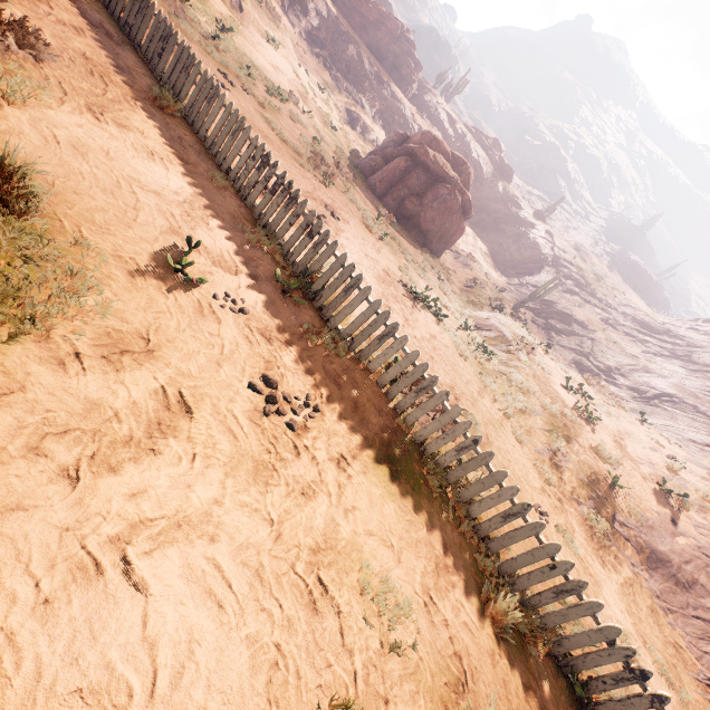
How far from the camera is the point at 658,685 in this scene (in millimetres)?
6267

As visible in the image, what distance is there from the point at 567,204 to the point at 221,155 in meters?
81.6

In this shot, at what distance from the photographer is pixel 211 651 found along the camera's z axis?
80.9 inches

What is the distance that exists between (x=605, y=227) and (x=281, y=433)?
89800mm

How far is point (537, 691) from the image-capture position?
3.84m

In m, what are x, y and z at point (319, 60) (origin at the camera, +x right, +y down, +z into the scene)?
(-3.44, -28.64, 34.79)

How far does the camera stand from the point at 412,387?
5775 millimetres

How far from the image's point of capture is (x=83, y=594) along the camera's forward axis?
194cm

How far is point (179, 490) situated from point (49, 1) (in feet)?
29.7

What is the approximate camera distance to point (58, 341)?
2.75m

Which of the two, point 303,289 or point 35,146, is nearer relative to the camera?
point 35,146

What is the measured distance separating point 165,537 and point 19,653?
828 mm

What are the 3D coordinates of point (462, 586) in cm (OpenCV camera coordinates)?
(122, 262, 404)

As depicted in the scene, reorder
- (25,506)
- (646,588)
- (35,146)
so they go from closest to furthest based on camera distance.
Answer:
(25,506) < (35,146) < (646,588)

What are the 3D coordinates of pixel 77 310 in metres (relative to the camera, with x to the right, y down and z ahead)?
(-2.33, -0.37, 3.00)

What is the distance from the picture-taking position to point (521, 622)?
4.33 metres

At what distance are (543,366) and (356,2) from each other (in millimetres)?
46374

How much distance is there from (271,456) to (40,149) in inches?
163

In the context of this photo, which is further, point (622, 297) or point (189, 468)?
point (622, 297)

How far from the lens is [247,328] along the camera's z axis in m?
4.54

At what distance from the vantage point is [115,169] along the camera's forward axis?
15.1 ft

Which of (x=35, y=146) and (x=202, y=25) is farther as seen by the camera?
(x=202, y=25)

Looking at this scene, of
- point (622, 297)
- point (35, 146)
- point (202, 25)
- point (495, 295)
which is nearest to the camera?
point (35, 146)
